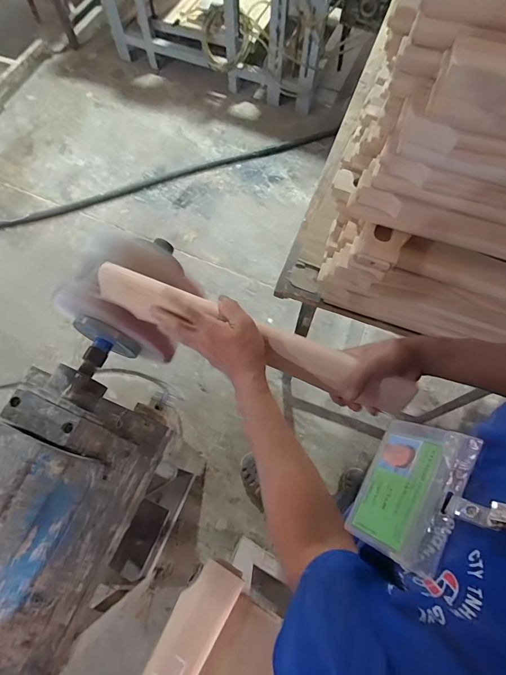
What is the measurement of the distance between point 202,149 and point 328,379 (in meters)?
1.883

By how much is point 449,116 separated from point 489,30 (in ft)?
0.313

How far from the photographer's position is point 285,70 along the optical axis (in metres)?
1.996

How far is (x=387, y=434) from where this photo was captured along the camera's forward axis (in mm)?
337

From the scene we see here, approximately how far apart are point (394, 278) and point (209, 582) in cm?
56.2

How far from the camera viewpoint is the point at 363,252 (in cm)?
59.1

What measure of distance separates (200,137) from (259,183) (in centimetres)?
47.1

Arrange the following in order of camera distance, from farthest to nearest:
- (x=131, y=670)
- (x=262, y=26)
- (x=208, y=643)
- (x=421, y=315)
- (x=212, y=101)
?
(x=212, y=101) → (x=262, y=26) → (x=131, y=670) → (x=421, y=315) → (x=208, y=643)

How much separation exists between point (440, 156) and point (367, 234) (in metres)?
0.151

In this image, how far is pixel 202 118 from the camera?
7.094 feet

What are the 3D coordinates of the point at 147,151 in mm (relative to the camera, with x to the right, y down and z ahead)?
(-560, -990, 2043)

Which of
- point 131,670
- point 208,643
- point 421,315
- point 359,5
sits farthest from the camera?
point 359,5

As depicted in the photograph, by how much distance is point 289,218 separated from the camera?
6.224ft

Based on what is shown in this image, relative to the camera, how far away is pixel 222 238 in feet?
6.024

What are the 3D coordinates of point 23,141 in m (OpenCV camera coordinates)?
(-1.242, -1.062, 2.073)

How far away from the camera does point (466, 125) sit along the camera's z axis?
0.432m

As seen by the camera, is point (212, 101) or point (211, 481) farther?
point (212, 101)

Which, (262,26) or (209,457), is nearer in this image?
(209,457)

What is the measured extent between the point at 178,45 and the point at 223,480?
2.301 m

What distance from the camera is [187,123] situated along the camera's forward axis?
2127 mm

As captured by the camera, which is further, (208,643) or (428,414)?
(428,414)

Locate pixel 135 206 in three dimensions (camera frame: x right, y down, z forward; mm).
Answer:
(-572, -638, 1867)

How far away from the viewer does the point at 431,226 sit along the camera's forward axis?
0.576 metres
